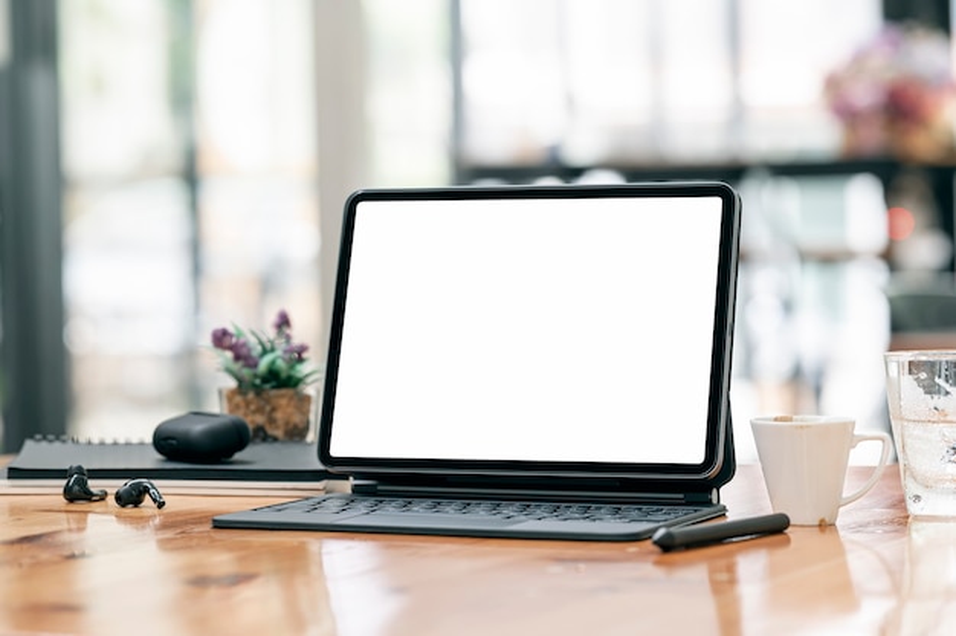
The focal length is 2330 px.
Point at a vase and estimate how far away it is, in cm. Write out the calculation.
Location: (274, 412)
Endpoints: (220, 402), (316, 421)
Size in pixels = √((316 - 220)² + (421 - 402)²) = 98 px
Real size ≈ 7.6 cm
Distance from the camera = focal length · real size / size in pixels = 2330 · 7.6 / 98 = 180.7 cm
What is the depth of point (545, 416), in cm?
145.6
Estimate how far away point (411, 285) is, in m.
1.526
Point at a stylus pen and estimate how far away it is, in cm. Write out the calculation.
Location: (720, 532)
Endpoints: (651, 540), (788, 522)
Size in pixels = √((788 - 651)² + (540 - 522)²) = 138 px
Real size ≈ 7.6 cm
Distance from the camera = focal length · real size / size in pixels = 2330 · 7.6 / 138 = 128.3 cm
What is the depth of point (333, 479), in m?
1.554
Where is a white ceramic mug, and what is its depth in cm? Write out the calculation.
Location: (811, 464)
Endpoints: (758, 451), (877, 479)
Size in pixels = √((877 - 758)² + (479 - 451)²) = 122 px
Real size ≈ 7.2 cm
Distance from the camera = focal length · real size / size in pixels = 2330 · 7.2 / 122 = 137.5 cm
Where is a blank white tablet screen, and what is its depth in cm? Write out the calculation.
Location: (529, 330)
Endpoints: (342, 346), (712, 315)
Size in pixels = √((712 - 342)² + (346 - 315)²) = 371 px
Real size ≈ 23.5 cm
Distance from the camera = focal length · real size / size in pixels = 2330 · 23.5 / 371 = 147.6 cm
